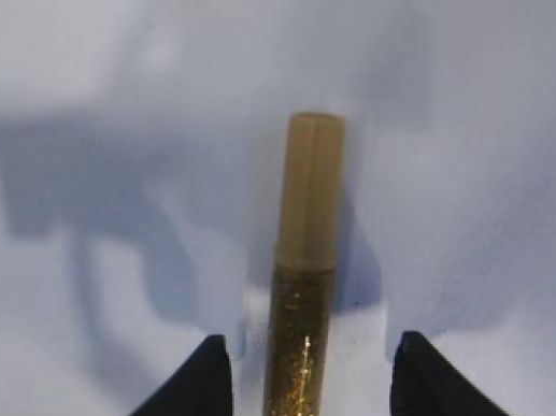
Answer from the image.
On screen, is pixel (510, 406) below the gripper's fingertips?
Yes.
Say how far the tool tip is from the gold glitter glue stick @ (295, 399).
Something like 0.5in.
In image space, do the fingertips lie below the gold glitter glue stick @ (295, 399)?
No.
